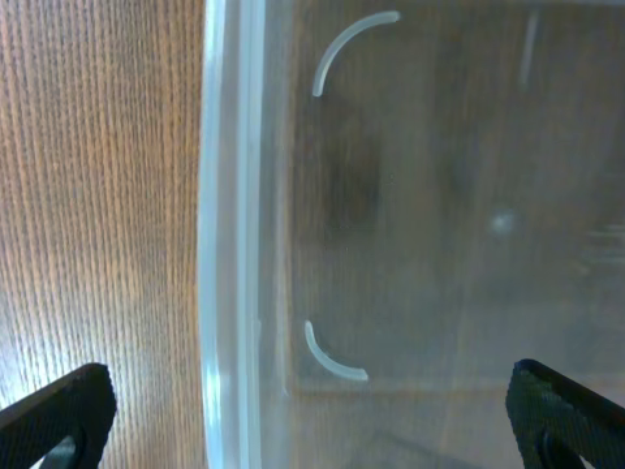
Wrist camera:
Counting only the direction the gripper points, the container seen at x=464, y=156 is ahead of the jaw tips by 0.090 m.
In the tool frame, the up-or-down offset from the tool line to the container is 0.028 m up.
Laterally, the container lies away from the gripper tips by 0.059 m right.
